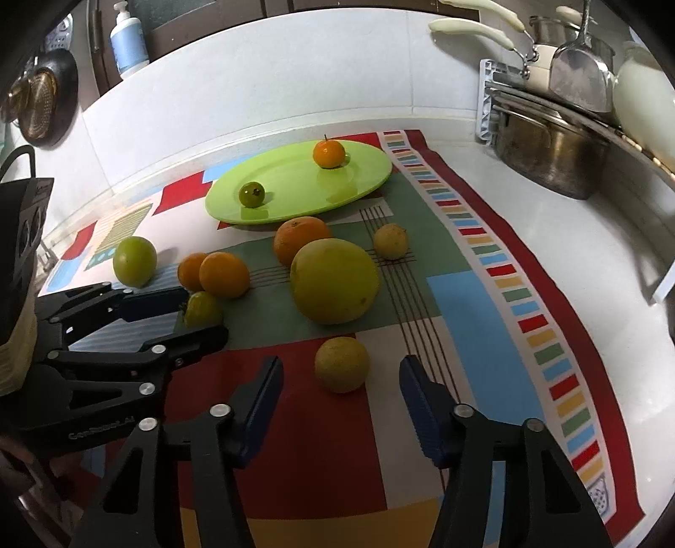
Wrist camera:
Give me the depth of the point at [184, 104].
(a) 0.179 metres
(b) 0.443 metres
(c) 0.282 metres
(c) 0.282 metres
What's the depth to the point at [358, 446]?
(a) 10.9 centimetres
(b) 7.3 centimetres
(a) 10.9 centimetres
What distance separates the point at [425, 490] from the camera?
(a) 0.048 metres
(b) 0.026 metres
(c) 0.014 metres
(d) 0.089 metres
(d) 0.089 metres
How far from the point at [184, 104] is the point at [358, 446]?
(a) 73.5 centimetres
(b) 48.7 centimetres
(b) 48.7 centimetres
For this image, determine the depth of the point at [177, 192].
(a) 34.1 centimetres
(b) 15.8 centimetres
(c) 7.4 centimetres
(a) 34.1 centimetres
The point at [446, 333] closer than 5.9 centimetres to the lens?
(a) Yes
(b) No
(b) No
